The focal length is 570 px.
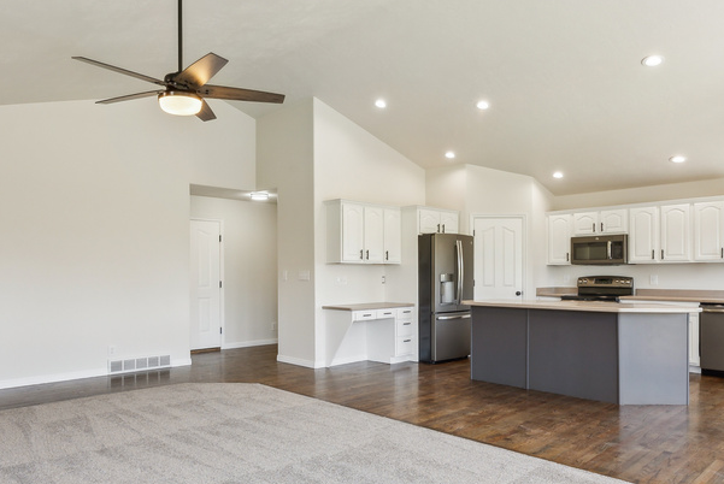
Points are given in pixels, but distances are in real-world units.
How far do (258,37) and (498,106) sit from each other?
263 centimetres

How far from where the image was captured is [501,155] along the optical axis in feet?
24.8

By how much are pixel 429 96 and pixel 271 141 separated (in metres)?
2.30

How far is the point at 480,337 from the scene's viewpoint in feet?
20.1

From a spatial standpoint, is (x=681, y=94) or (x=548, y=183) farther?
(x=548, y=183)

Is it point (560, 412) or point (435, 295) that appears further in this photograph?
point (435, 295)

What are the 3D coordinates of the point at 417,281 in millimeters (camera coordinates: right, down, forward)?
(729, 540, 7684)

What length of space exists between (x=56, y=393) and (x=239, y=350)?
10.3ft

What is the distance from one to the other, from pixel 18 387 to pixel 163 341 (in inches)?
63.0

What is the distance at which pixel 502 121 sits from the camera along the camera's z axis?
6.63 m

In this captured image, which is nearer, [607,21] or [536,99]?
[607,21]

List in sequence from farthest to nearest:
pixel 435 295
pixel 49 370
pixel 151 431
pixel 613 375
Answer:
pixel 435 295 → pixel 49 370 → pixel 613 375 → pixel 151 431

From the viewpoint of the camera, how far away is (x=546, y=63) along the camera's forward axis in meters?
5.43

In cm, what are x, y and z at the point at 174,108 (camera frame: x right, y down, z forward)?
(-129, -90, 395)

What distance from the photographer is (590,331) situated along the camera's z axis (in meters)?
5.25

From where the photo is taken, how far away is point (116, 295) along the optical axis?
646cm

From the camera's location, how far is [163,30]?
458 centimetres

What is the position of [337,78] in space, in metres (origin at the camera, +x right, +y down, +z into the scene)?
(-0.28, -1.81, 6.55)

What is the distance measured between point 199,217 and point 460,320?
4.07 meters

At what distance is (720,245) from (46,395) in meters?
7.48

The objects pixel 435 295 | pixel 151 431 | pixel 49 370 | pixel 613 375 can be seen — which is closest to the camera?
pixel 151 431

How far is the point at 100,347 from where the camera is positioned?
6.33 metres

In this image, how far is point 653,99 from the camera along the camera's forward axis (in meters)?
5.64
